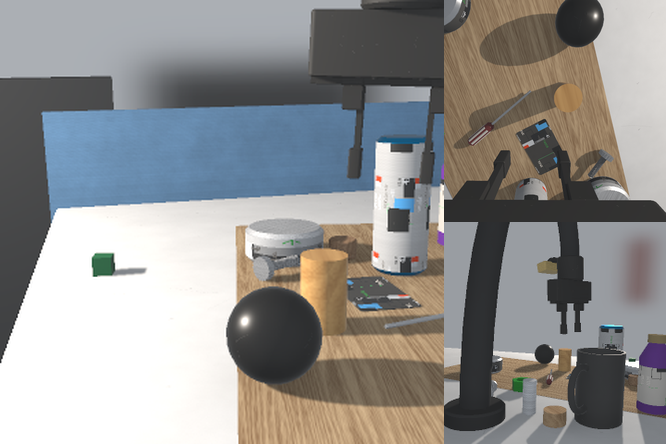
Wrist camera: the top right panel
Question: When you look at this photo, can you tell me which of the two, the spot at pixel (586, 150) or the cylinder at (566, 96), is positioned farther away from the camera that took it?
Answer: The spot at pixel (586, 150)

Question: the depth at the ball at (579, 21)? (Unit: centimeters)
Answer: 19 cm

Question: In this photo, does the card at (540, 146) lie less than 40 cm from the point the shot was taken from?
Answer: Yep

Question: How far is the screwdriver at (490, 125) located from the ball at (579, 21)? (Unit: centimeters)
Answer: 18 cm

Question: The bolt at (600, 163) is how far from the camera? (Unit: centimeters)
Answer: 28 cm

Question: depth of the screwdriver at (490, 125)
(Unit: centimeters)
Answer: 25 cm

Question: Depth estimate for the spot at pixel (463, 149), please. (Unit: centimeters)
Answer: 26 cm

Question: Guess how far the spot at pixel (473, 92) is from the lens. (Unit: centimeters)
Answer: 25 cm

